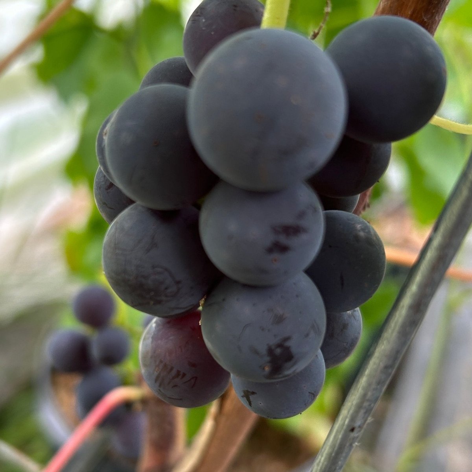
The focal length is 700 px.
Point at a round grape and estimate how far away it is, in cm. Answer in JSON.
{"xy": [266, 109], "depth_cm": 9.4}
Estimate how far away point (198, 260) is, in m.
0.111
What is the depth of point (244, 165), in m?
0.096
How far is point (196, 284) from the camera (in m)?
0.111
